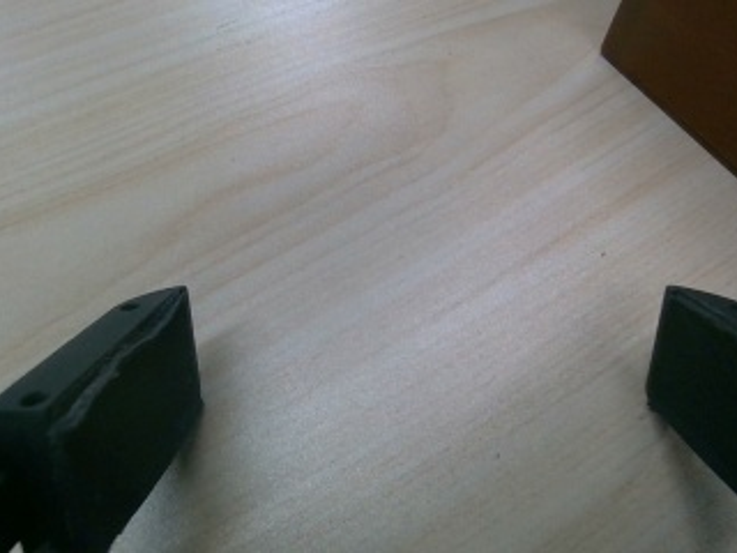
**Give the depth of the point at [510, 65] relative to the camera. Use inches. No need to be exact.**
6 in.

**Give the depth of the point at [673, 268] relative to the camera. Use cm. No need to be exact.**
11 cm.

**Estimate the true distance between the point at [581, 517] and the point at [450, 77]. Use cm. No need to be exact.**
11 cm.

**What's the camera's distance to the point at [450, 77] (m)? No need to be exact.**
0.14 m.

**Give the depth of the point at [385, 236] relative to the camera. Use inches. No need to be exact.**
5 in.

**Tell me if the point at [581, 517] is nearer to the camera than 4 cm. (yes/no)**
No.

